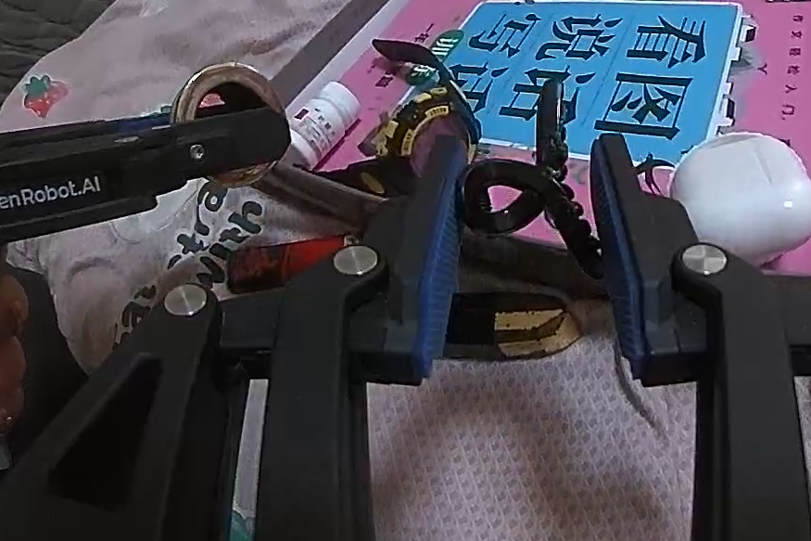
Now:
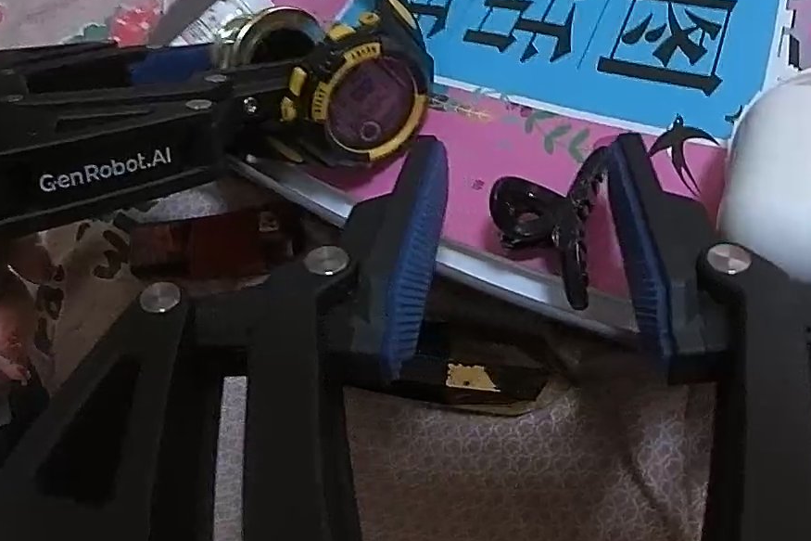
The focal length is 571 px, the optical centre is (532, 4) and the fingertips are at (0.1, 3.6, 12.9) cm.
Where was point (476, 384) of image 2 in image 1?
[517, 325]
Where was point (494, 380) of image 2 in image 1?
[531, 319]
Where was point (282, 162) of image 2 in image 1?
[366, 197]
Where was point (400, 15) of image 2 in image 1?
[457, 91]
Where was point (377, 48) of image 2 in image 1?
[445, 108]
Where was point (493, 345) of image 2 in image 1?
[526, 299]
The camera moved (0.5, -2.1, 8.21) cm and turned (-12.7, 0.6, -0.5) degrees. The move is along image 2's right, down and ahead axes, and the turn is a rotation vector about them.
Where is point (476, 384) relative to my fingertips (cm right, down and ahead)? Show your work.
Same point in image 1: (517, 325)
Lens distortion: significant, but it mostly cancels in the depth
Without the rotation = (517, 325) rotated by (12.7, -0.6, 0.5) degrees = (511, 175)
Disparity in y = 175 - 384 = -209 px
Pixels from centre = 175 - 4 = 171 px
Depth = (focal length * move down - pixels from centre * move ahead) / disparity = (571 * (-2.1) - 171 * 8.21) / (-209) = (-1199.1 - 1403.91) / (-209) = -2603.01 / (-209) = 12.5 cm
Right of the camera: about -1.4 cm
Down from the camera: about 10.0 cm
Offset = (right, down, depth) - fingertips = (-1.4, 10.0, 12.5) - (0.1, 3.6, 12.9) = (-1.5, 6.4, -0.4) cm
Between the fingers? no
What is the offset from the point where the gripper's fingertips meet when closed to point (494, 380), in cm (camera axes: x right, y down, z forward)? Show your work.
Same point in image 1: (531, 319)
Lens distortion: significant, but it mostly cancels in the depth
Without the rotation = (531, 319) rotated by (12.7, -0.6, 0.5) degrees = (523, 170)
Disparity in y = 170 - 380 = -210 px
Pixels from centre = 170 - 4 = 166 px
Depth = (focal length * move down - pixels from centre * move ahead) / disparity = (571 * (-2.1) - 166 * 8.21) / (-210) = (-1199.1 - 1362.86) / (-210) = -2561.96 / (-210) = 12.2 cm
Right of the camera: about -1.0 cm
Down from the camera: about 9.6 cm
Offset = (right, down, depth) - fingertips = (-1.0, 9.6, 12.2) - (0.1, 3.6, 12.9) = (-1.1, 6.0, -0.7) cm
Between the fingers? no
